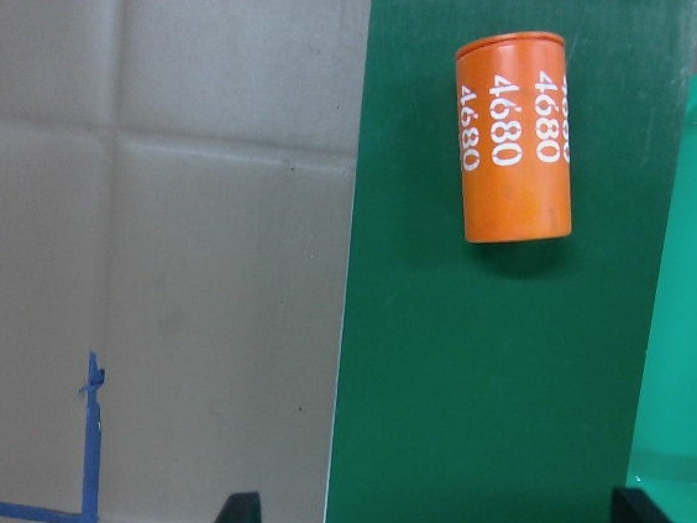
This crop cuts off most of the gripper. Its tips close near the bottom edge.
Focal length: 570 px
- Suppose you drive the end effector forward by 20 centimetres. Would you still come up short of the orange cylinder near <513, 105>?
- No.
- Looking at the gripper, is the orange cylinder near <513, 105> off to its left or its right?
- Right.
